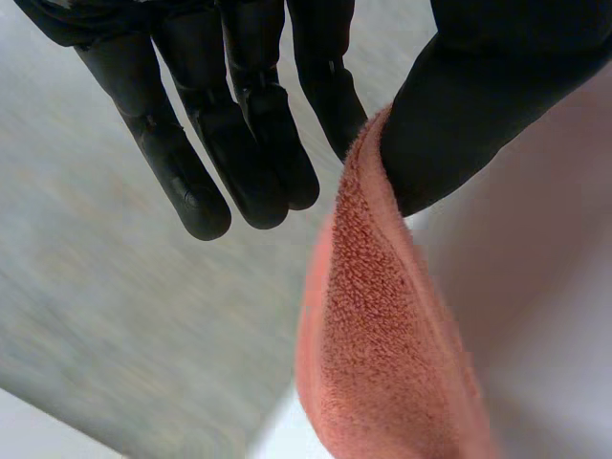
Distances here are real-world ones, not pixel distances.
How distant is pixel column 230, row 365 from pixel column 307, row 244? A rough figure will do. Use a full sentence. The Euclidean distance from pixel column 307, row 244 to pixel column 230, row 365 measures 23 cm.
Pixel column 290, row 223 is how far from the camera? A rough figure will do. Use a full sentence. By my estimate, pixel column 290, row 223 is 63 cm from the camera.
30 cm — is pixel column 230, row 365 closer than that to the camera? Answer yes or no. no
